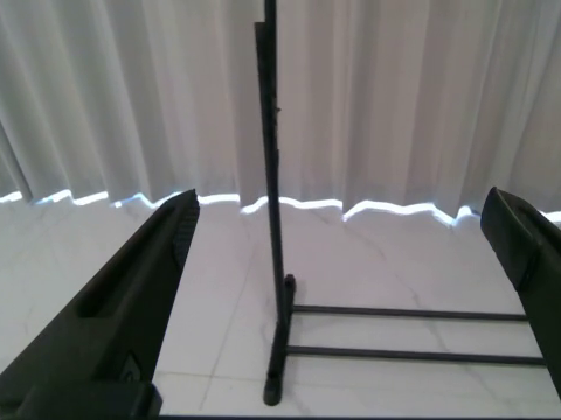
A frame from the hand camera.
1. What's the depth to the spot at pixel <410, 320>?
Roughly 100.6 cm from the viewpoint.
2. please estimate depth for the spot at pixel <403, 53>
The spot at pixel <403, 53> sits about 119.9 cm away.
3. Measure how far the spot at pixel <372, 140> and the spot at pixel <403, 53> are from each other.
The distance is about 31.6 cm.
4. How much distance lies between the spot at pixel <12, 169> and the spot at pixel <383, 70>, point to point?
~146.8 cm
